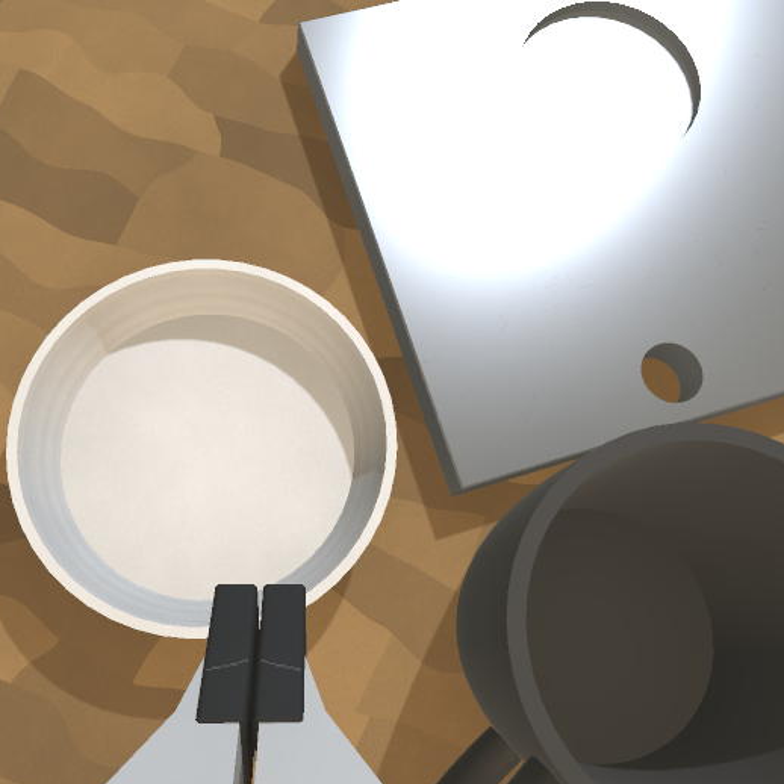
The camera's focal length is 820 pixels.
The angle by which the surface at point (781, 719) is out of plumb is 4 deg.
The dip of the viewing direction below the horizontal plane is 72 deg.
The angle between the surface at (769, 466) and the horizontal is 89 deg.
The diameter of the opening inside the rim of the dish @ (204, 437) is 9 centimetres.
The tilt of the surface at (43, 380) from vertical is 20 deg.
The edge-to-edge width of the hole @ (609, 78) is 5 centimetres.
